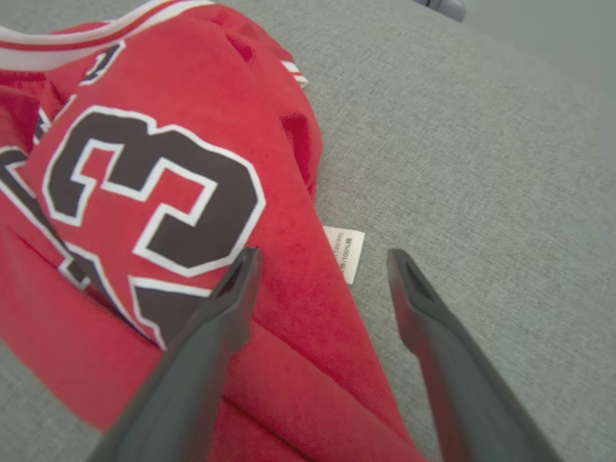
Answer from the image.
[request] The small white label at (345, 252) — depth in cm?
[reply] 14.9 centimetres.
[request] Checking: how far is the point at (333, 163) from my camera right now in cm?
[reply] 16.7 centimetres.
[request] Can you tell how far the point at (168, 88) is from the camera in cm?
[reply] 11.1 centimetres.
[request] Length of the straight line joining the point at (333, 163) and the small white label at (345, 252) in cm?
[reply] 4.9 centimetres.
